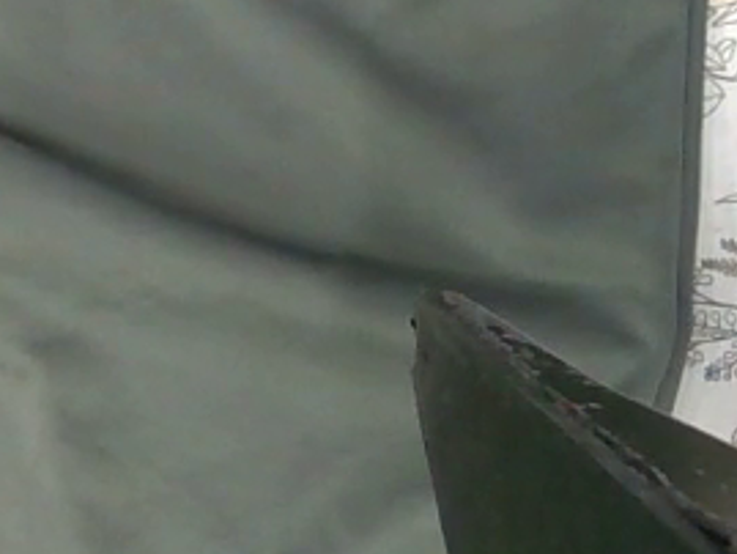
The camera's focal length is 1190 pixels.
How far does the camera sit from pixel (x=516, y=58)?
12.6 inches, roughly.

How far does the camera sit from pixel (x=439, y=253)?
12.9 inches, roughly.

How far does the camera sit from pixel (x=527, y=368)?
4.6 inches, roughly.

